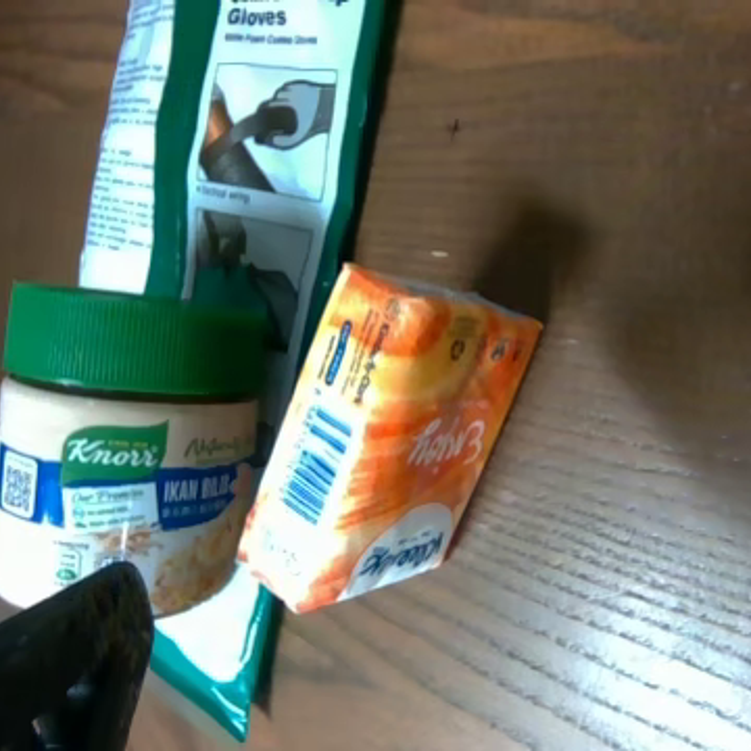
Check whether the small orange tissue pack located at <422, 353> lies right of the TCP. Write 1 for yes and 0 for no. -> 0
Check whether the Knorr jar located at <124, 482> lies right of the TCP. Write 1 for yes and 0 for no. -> 0
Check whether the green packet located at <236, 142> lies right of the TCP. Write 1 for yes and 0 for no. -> 0
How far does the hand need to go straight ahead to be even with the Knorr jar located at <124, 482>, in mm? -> about 68 millimetres
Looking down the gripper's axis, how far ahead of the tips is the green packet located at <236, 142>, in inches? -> about 6.1 inches
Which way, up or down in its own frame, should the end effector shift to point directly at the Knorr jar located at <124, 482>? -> down
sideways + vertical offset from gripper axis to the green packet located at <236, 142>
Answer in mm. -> left: 78 millimetres / up: 48 millimetres
